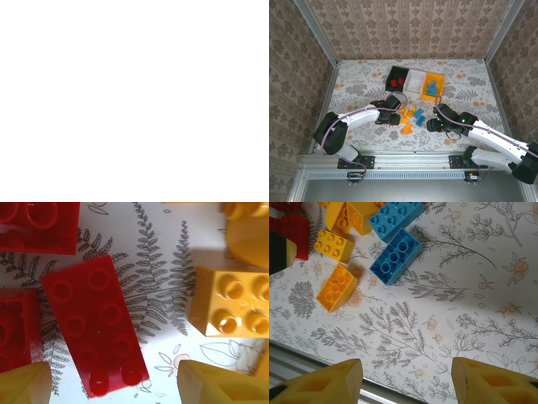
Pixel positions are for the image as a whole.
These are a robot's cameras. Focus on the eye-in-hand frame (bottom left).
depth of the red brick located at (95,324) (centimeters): 10
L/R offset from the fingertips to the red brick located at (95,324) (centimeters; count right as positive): -1
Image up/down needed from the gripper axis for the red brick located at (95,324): up
